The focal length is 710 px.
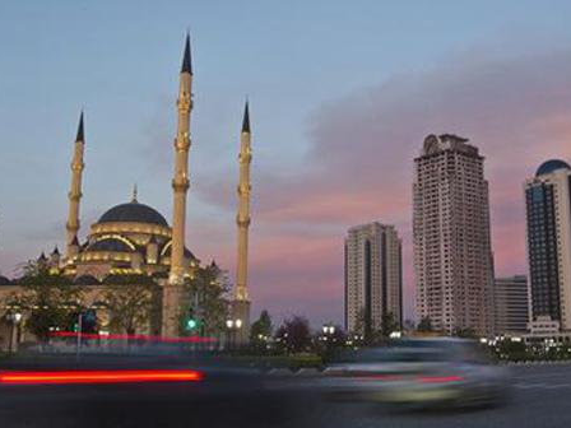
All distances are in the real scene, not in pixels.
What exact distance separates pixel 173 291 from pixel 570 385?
54.5 m

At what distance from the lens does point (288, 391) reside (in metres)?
8.68

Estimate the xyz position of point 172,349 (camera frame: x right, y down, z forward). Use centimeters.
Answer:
(-132, 159, 835)

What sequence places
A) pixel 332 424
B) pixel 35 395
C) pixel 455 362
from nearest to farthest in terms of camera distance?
pixel 35 395 → pixel 332 424 → pixel 455 362

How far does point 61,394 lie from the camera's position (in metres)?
7.18

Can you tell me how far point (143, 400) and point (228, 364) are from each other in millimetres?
1295

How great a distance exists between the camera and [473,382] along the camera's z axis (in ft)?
45.4

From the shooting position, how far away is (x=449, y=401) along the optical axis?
1347 centimetres

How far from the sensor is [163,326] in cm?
7898

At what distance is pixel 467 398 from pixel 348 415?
253cm

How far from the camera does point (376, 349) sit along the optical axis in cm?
1384

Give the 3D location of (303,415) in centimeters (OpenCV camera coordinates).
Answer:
(23, 252, 883)

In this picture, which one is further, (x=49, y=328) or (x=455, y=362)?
(x=49, y=328)

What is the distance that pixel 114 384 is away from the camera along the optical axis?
7.42 m

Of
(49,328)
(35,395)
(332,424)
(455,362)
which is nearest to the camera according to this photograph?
(35,395)

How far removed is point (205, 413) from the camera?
25.3 feet

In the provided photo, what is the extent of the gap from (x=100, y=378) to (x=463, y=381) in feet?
27.1

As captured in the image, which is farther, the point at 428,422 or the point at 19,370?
the point at 428,422

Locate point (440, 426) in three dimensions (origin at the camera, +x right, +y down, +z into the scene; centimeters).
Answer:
(254, 348, 1152)

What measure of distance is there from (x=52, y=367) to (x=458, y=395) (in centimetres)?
855

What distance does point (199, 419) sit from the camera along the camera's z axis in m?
7.66

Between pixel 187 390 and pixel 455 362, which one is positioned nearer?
pixel 187 390

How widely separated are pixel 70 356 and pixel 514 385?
20968 millimetres
